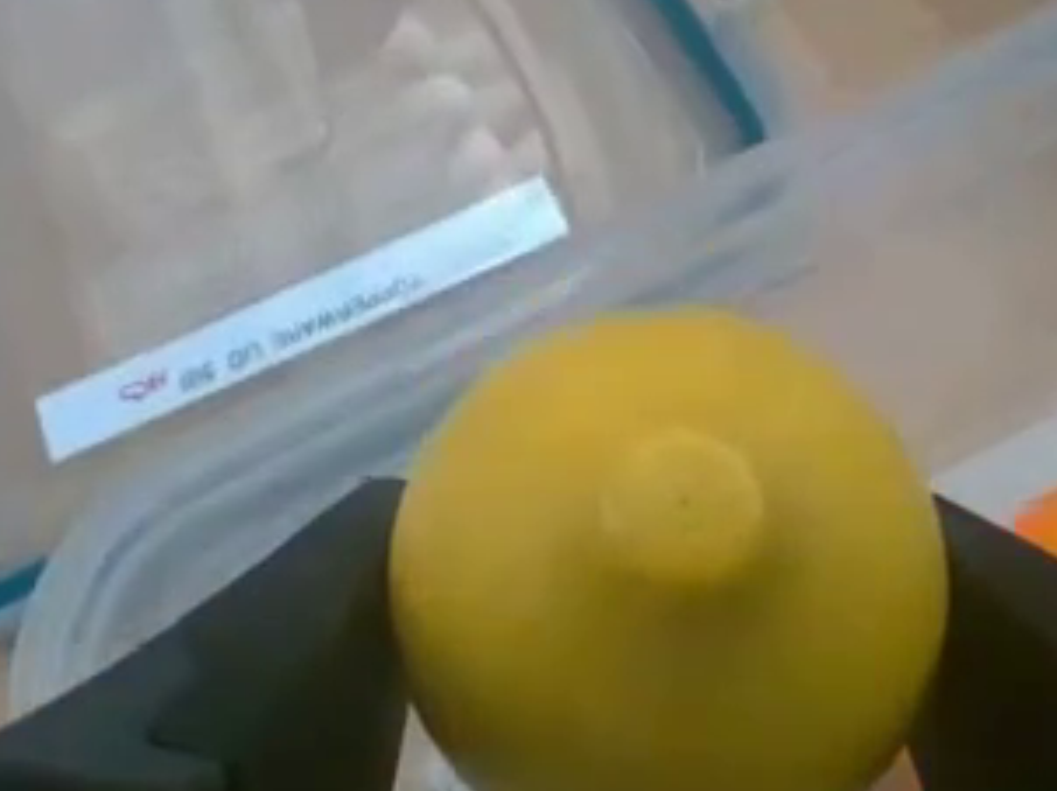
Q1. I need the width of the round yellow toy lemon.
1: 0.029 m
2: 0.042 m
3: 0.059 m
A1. 2

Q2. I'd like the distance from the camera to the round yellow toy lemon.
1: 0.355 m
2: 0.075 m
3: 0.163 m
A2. 2

